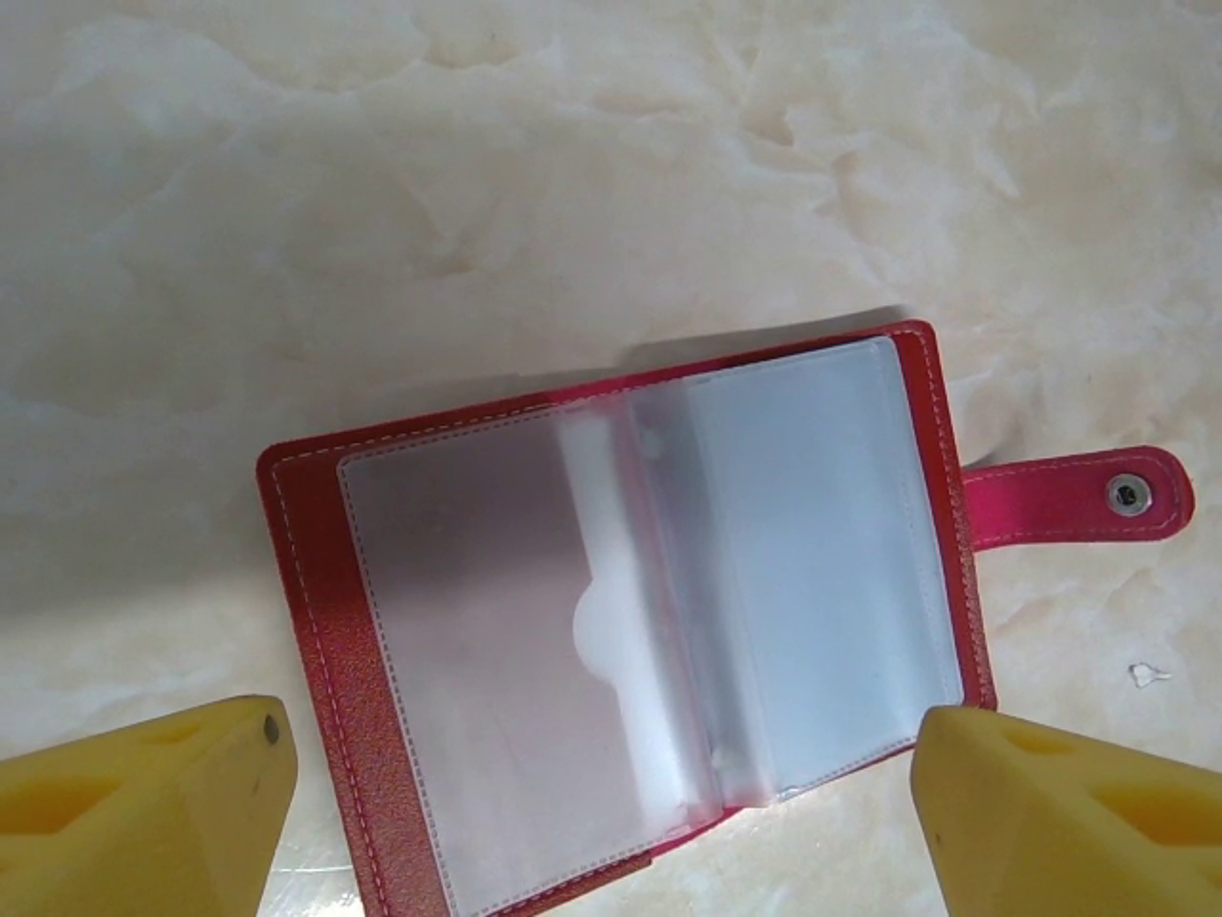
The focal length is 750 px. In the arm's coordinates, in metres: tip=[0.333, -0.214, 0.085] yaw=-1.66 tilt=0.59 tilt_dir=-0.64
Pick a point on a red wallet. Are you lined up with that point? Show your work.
Red wallet: pixel (617, 612)
Spot straight below the gripper: (506, 646)
Error right in the picture ≈ 0.024 m
Error up in the picture ≈ 0.006 m
Picture right, in the arm's axes = (cos(yaw), sin(yaw)) = (cos(-1.66), sin(-1.66)) = (-0.089, -0.996)
Picture up, in the arm's axes = (-sin(yaw), cos(yaw)) = (0.996, -0.089)
Move = error right × picture right + error up × picture up = 0.024 × (-0.089, -0.996) + 0.006 × (0.996, -0.089) = (0.004, -0.024) m
New position = tip + move = (0.333, -0.214) + (0.004, -0.024) = (0.337, -0.238) m
Length of the move = √(0.004² + (-0.024)²) = 0.024 m
Lined up (within 0.02 m)? 0.024 ≥ 0.02, so no
